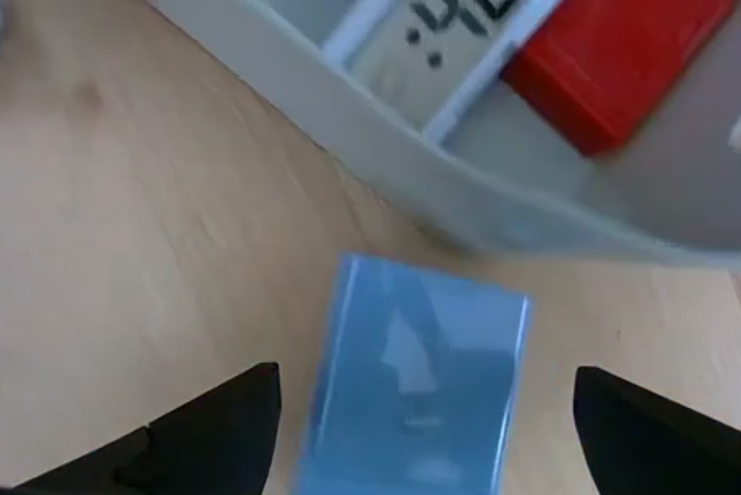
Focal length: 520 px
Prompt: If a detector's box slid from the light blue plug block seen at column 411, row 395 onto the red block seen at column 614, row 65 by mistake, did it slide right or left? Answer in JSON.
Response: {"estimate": "right"}

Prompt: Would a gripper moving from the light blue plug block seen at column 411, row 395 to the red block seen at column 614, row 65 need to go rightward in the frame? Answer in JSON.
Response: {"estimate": "yes"}

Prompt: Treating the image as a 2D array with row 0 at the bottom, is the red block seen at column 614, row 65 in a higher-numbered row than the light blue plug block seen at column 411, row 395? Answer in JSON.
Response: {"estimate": "yes"}

